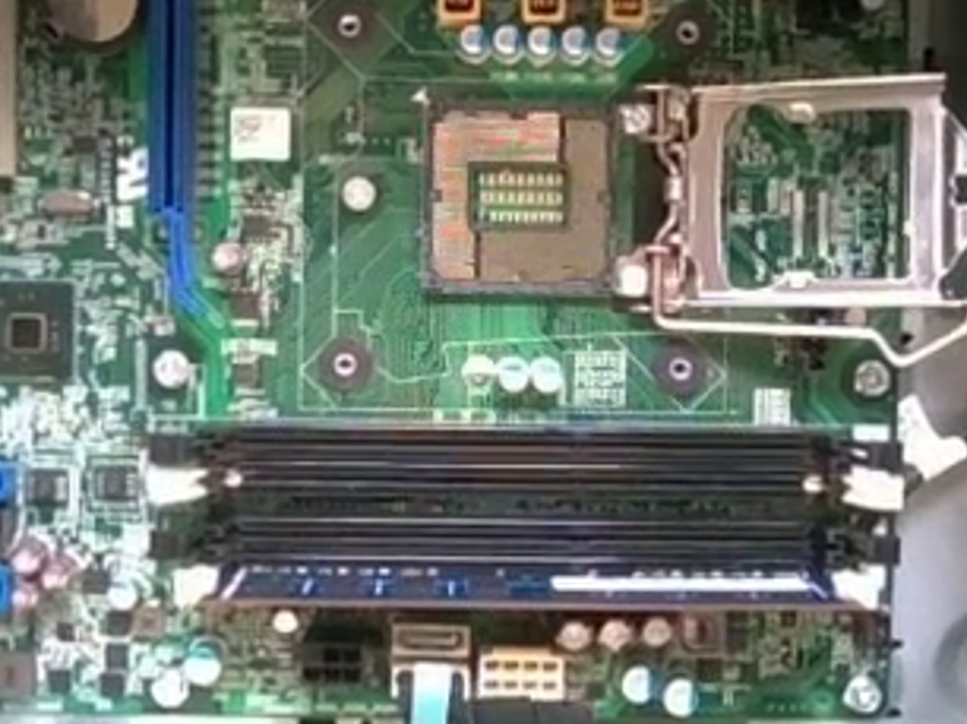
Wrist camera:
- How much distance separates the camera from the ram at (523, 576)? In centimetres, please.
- Approx. 27.2 centimetres
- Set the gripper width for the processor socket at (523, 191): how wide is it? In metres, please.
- Approx. 0.041 metres
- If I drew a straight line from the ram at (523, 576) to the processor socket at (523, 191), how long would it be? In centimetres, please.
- Approx. 8.5 centimetres
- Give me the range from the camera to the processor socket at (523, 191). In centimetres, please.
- Approx. 28.0 centimetres
